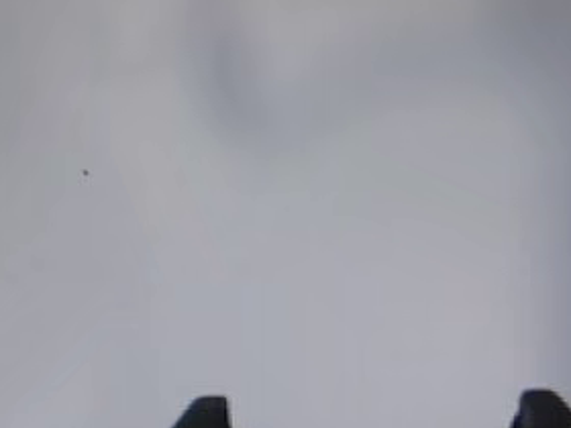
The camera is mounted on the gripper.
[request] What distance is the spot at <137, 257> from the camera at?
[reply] 31.1 cm
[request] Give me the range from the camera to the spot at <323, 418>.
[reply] 31.0 cm
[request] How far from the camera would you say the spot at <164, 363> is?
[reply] 31.6 cm
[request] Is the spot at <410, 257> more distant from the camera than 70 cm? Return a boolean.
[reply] false
